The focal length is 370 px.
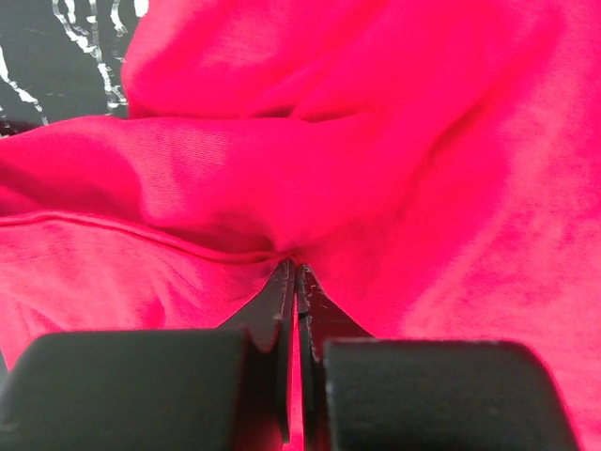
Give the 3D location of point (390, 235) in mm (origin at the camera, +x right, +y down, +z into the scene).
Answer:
(34, 2, 142)

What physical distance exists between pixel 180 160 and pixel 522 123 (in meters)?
0.12

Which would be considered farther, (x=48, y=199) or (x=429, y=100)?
(x=48, y=199)

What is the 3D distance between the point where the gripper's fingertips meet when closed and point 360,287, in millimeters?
26

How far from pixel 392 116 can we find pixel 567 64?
52 millimetres

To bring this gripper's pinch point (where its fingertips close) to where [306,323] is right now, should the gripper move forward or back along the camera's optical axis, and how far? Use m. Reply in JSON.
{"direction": "back", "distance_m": 0.061}

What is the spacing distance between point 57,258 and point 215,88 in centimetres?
9.9

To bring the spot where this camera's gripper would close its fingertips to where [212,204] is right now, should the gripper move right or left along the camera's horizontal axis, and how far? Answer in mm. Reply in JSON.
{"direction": "left", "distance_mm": 31}

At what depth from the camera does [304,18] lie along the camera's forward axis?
0.12 metres

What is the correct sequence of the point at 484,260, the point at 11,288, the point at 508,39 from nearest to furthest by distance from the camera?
the point at 508,39
the point at 484,260
the point at 11,288

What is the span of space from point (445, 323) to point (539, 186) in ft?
0.20

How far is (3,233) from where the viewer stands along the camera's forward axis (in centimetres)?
14.9

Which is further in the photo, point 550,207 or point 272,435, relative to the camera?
point 550,207

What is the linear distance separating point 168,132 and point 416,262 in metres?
0.10

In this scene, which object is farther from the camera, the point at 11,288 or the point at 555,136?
the point at 11,288

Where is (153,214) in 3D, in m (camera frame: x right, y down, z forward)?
(-0.057, -0.005, 0.140)

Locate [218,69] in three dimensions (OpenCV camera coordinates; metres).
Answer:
(-0.031, -0.060, 0.137)

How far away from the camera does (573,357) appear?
0.13 metres

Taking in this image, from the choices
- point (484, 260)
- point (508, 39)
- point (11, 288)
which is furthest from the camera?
point (11, 288)

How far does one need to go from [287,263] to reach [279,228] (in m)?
0.01

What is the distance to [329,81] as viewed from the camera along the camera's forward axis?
127 millimetres

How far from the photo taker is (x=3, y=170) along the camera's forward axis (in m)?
0.16

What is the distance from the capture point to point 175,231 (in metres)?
0.14

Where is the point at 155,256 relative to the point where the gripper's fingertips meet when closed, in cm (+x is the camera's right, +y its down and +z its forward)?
(-5.8, -0.8, 0.1)

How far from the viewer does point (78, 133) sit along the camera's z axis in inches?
5.86

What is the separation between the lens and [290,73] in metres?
0.13

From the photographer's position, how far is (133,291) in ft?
0.53
